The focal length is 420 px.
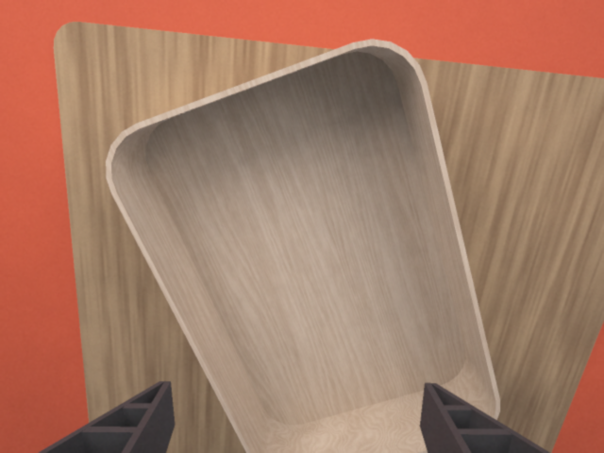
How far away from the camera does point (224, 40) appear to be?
22.7cm

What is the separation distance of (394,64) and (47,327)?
0.915ft

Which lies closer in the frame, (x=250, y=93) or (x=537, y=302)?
(x=250, y=93)

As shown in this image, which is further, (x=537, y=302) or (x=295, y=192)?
(x=537, y=302)

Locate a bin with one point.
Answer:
(311, 251)

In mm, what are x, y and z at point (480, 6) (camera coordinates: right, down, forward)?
(96, -118, 224)

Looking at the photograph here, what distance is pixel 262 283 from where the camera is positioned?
0.274 m

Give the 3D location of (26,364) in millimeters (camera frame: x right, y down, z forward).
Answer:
(-196, 99, 299)

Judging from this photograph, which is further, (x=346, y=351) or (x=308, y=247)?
(x=346, y=351)

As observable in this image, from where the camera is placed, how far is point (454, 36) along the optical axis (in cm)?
22.9

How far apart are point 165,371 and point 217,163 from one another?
6.24 inches

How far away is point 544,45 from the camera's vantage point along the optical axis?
0.231 metres

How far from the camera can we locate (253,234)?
0.263 meters

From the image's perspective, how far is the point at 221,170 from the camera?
0.815ft

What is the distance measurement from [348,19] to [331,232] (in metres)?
0.121

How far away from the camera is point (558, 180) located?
256mm

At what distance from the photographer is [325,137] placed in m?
0.243

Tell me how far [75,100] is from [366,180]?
0.569 feet
